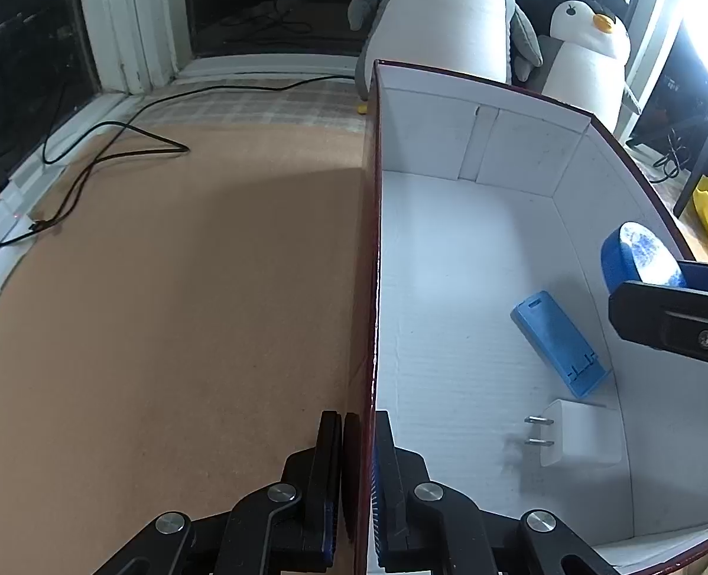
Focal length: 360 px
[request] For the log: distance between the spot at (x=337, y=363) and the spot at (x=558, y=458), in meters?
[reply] 0.133
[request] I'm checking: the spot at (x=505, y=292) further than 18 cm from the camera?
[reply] Yes.
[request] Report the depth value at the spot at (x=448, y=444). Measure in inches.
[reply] 6.8
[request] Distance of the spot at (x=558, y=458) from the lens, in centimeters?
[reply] 15.3
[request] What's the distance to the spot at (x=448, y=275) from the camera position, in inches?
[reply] 9.5
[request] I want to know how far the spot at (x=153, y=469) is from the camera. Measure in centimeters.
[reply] 15.3
